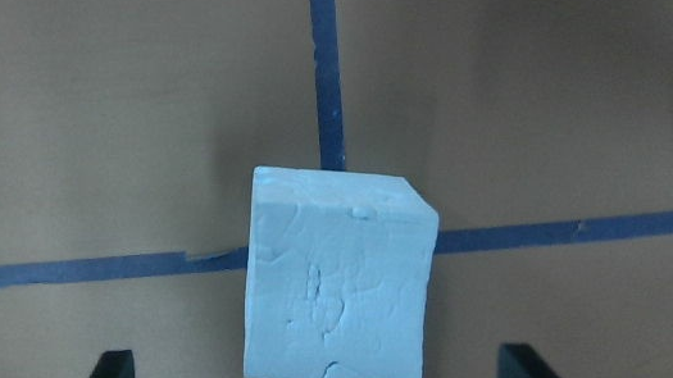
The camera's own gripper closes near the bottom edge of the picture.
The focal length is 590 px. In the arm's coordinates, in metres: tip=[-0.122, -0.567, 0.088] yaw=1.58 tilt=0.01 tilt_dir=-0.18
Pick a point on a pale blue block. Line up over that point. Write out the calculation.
Pale blue block: at (341, 241)
Spot straight below the gripper: (306, 314)
Gap right in the picture ~ 0.011 m
Gap up in the picture ~ 0.024 m
Picture right, in the arm's axes = (cos(yaw), sin(yaw)) = (cos(1.58), sin(1.58)) = (-0.009, 1.000)
Picture up, in the arm's axes = (-sin(yaw), cos(yaw)) = (-1.000, -0.009)
Move = gap right * picture right + gap up * picture up = 0.011 * (-0.009, 1.000) + 0.024 * (-1.000, -0.009) = (-0.024, 0.011) m
New position = tip + move = (-0.122, -0.567) + (-0.024, 0.011) = (-0.146, -0.556) m
Length of the move = sqrt((-0.024)**2 + 0.011**2) = 0.026 m
Already lined up (within 0.02 m)? 0.026 >= 0.02, so no
